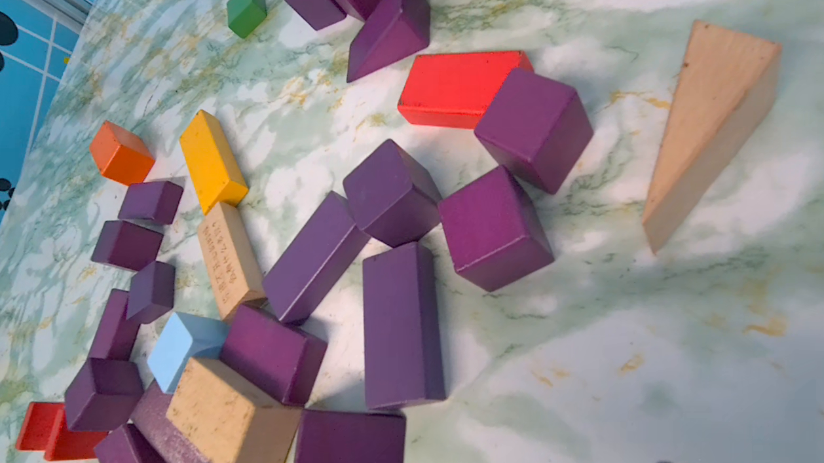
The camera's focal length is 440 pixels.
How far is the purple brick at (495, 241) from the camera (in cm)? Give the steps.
True size ≈ 3.7 cm
Edge pixels: (468, 185), (514, 280)
Size in pixels = √((514 - 468)² + (280 - 185)²) = 106 px
Depth = focal length × true size / size in pixels = 440 × 3.7 / 106 = 15.4 cm
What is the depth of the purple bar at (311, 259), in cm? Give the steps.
True size ≈ 3.1 cm
Edge pixels: (291, 243), (338, 279)
Size in pixels = √((338 - 291)² + (279 - 243)²) = 59 px
Depth = focal length × true size / size in pixels = 440 × 3.1 / 59 = 23.1 cm
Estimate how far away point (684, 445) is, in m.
0.128
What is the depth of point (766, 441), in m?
0.120
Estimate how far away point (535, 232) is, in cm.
15.0
